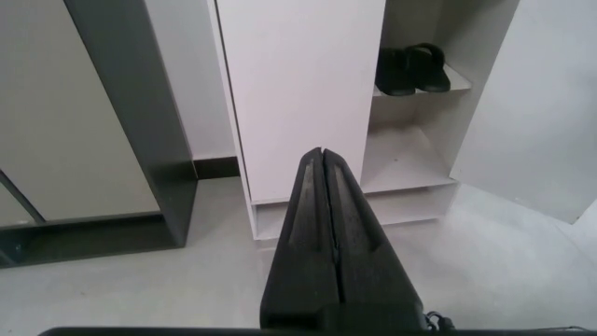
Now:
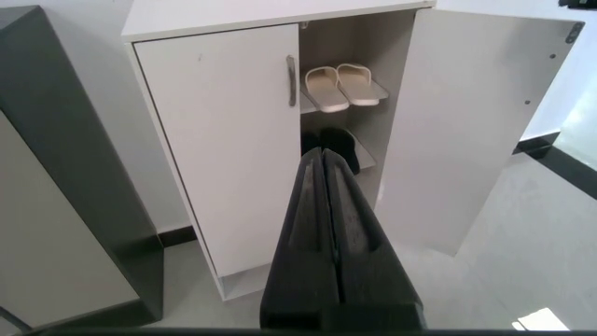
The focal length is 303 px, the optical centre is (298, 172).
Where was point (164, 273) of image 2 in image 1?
[195, 203]
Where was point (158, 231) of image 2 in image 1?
[194, 157]
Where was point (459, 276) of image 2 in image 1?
[564, 267]
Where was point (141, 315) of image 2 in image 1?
[163, 238]
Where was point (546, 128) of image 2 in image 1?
out of view
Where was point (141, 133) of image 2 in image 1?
[189, 22]
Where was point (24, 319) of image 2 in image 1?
[38, 205]
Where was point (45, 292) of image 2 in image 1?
[58, 174]
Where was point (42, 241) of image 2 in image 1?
[55, 97]
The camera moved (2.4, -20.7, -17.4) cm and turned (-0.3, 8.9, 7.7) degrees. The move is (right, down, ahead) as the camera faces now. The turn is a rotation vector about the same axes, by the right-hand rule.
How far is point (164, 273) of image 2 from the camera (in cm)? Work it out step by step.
Same point in image 1: (195, 203)
Lens distortion: small
With the camera's turn undone = (195, 203) rotated by (0.3, -8.9, -7.7) degrees = (145, 221)
Disparity in y = 221 - 273 = -52 px
Pixels from centre = 221 - 172 = 49 px
Depth = (focal length * move down - pixels from centre * move ahead) / disparity = (303 * (-20.7) - 49 * (-17.4)) / (-52) = (-6272.1 - (-852.6)) / (-52) = -5419.5 / (-52) = 104.2 cm
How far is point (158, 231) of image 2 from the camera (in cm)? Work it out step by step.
Same point in image 1: (194, 157)
Lens distortion: small
With the camera's turn undone = (194, 157) rotated by (0.3, -8.9, -7.7) degrees = (137, 173)
Disparity in y = 173 - 231 = -58 px
Pixels from centre = 173 - 172 = 1 px
Depth = (focal length * move down - pixels from centre * move ahead) / disparity = (303 * (-20.7) - 1 * (-17.4)) / (-58) = (-6272.1 - (-17.4)) / (-58) = -6254.7 / (-58) = 107.8 cm
